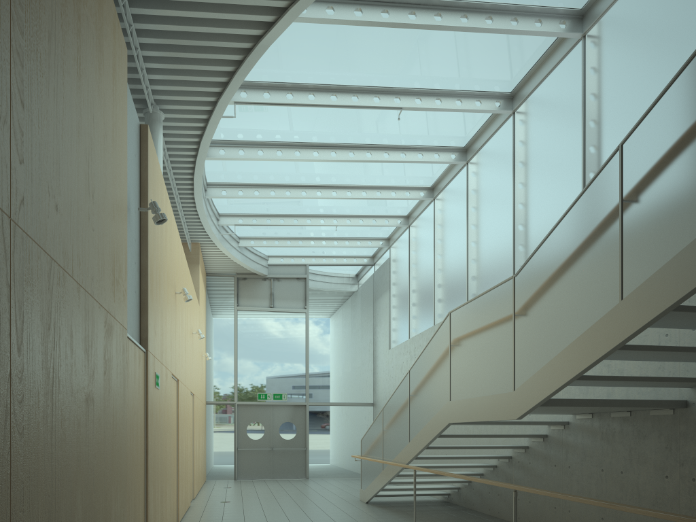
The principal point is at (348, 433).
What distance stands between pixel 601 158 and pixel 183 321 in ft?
19.8

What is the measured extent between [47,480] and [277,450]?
13.8 meters

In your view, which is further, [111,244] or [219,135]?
[219,135]

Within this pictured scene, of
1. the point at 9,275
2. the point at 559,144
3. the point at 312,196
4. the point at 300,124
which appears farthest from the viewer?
the point at 312,196

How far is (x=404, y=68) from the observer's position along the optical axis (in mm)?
7454

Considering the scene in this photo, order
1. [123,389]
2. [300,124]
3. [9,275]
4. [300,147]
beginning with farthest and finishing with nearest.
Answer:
[300,147]
[300,124]
[123,389]
[9,275]

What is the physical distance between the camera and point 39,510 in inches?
92.0

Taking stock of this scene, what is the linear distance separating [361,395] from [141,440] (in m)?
11.8

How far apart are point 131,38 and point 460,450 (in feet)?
24.4

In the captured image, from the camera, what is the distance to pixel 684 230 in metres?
3.11

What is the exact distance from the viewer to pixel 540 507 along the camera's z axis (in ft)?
24.8

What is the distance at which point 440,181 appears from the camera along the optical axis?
37.0ft

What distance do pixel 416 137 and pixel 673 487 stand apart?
23.0 ft

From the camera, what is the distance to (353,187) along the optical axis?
447 inches

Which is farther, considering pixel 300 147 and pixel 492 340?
pixel 300 147

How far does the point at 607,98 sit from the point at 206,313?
11650 millimetres

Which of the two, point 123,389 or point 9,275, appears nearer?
point 9,275

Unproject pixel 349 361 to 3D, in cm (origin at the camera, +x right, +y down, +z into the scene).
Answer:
(5, -208, 1657)

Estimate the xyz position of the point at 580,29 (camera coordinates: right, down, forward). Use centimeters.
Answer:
(268, -466, 665)

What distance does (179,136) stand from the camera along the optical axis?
312 inches

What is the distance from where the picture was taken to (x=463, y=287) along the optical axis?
33.5ft

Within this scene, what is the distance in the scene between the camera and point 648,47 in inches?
222

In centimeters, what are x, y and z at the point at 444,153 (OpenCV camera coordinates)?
(165, -483, 993)
